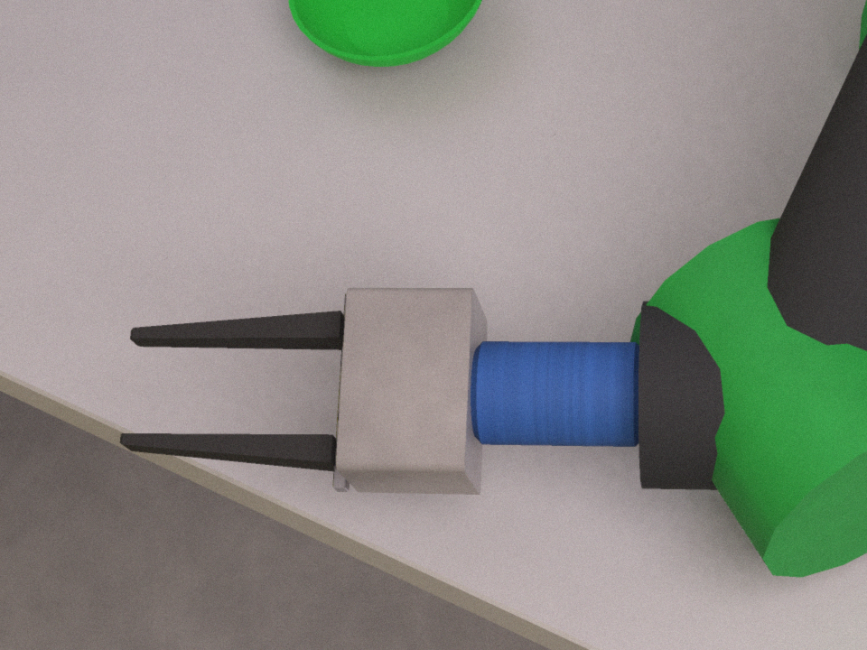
Is pixel (x=262, y=88) further back in the scene than pixel (x=405, y=363)? yep
Please tell me the depth of pixel (x=771, y=245) as seen from the camera. I need it in inches. 30.6 in
Pixel (x=115, y=645) is further than pixel (x=781, y=398) by how much? I need it in inches. 35.0 in
For this image, is the camera closer to pixel (x=463, y=456) or not, when compared with pixel (x=220, y=304)? yep
In the actual world, pixel (x=463, y=456) is how far from pixel (x=115, y=645)? I need it in inches. 36.7 in
What's the as-the-crow-flies distance from pixel (x=405, y=363) to pixel (x=771, y=245)? I need it in inches. 6.6 in
Give the 3D distance separating pixel (x=220, y=304) and pixel (x=781, y=398). I need it in inches. 13.4 in
